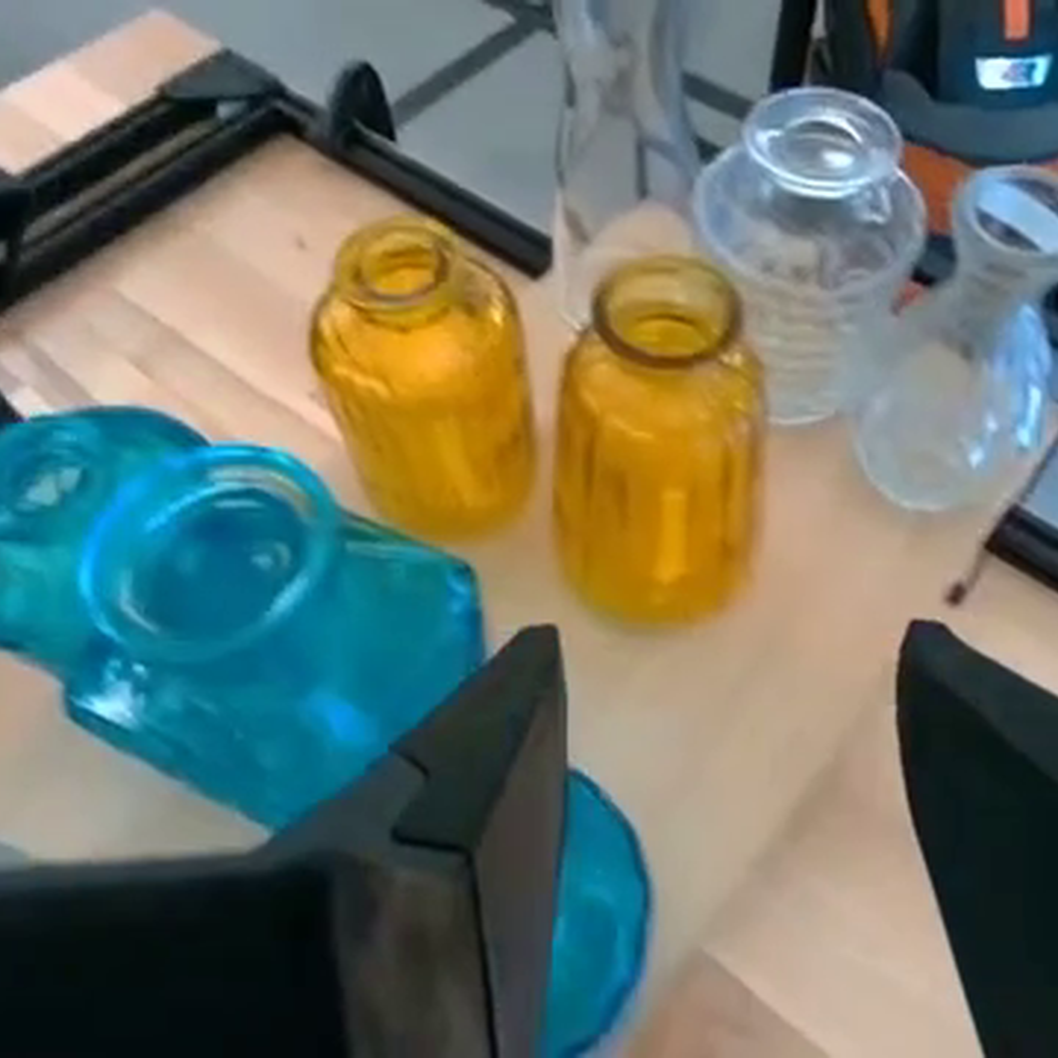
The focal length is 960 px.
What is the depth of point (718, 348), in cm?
23.1
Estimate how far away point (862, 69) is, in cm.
134.9
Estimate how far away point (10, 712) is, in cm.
43.6
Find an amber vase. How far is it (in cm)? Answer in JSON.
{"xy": [662, 377], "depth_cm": 23.4}
